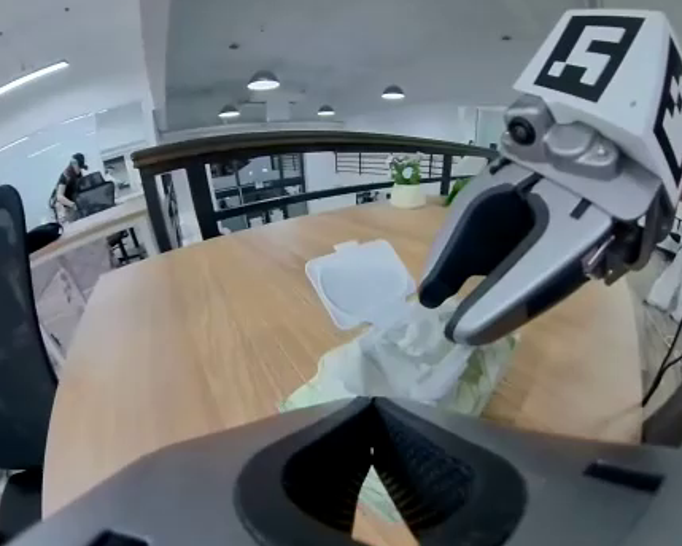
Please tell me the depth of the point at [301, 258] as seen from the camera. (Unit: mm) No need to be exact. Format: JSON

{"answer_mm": 441}

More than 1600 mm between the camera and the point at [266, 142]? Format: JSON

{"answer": false}

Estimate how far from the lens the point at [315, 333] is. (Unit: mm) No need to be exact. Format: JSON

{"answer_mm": 260}

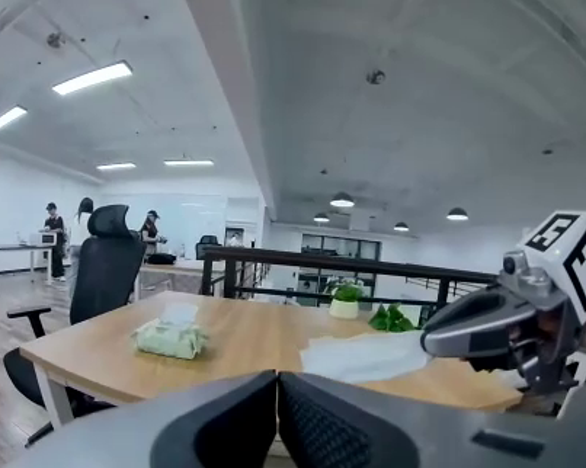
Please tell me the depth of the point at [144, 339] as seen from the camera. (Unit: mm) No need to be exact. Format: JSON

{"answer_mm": 403}

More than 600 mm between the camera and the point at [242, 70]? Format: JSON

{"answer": true}

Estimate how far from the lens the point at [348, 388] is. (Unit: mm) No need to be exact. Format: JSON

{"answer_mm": 79}

